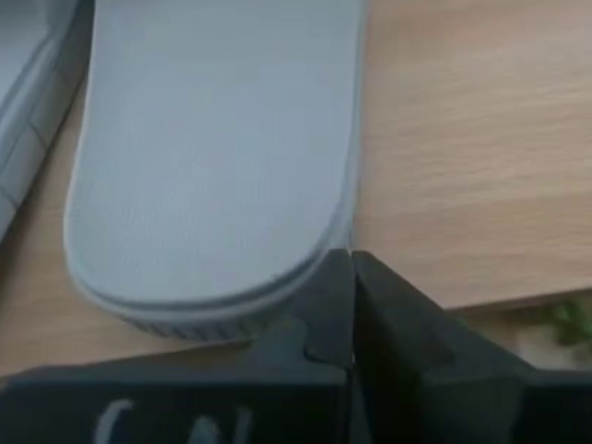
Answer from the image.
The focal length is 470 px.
Prompt: Compared with the spot at pixel <58, 184>, is the spot at pixel <294, 415> farther from the camera?
A. Yes B. No
Response: B

Prompt: Compared with the spot at pixel <410, 23>, is the spot at pixel <83, 337> farther from the camera?
A. Yes B. No
Response: B

Prompt: Compared with the spot at pixel <117, 305>, is the spot at pixel <125, 31> farther from the camera?
A. No B. Yes
Response: B

